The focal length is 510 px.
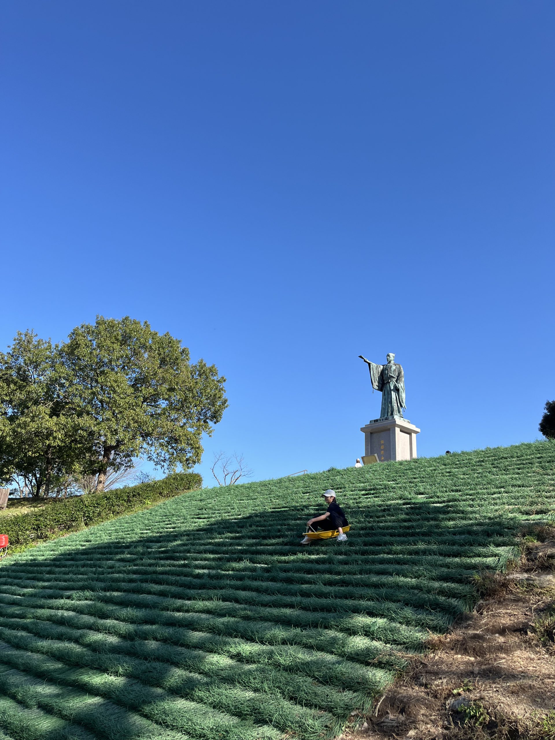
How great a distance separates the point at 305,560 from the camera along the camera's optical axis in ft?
20.8

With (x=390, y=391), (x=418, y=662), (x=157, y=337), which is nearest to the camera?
(x=418, y=662)

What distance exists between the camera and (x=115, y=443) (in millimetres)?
20391

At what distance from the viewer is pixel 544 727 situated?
2654mm

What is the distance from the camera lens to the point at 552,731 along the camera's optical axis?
103 inches

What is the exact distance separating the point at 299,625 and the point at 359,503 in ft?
16.5

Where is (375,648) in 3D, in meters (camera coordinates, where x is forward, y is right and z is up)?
(3.75, 0.72, -2.06)

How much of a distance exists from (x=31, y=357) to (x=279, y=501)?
15006 mm

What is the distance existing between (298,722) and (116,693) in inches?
59.3

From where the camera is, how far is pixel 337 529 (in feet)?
22.8

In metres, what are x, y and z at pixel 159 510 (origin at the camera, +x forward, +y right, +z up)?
(13.66, -3.17, -3.77)

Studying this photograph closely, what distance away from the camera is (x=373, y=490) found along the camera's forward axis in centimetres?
1028

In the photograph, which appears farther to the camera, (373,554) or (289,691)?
(373,554)

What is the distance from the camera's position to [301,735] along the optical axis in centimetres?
299

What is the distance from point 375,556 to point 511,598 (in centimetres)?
186

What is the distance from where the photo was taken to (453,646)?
12.2 ft

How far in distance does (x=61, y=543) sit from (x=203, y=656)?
9.16 m

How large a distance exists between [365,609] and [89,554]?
7.24 metres

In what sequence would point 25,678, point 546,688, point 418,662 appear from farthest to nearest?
point 25,678 → point 418,662 → point 546,688

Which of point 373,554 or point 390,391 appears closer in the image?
point 373,554

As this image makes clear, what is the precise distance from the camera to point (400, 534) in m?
6.80

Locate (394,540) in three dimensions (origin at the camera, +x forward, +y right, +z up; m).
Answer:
(6.41, 1.48, -2.16)

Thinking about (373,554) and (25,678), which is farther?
(373,554)
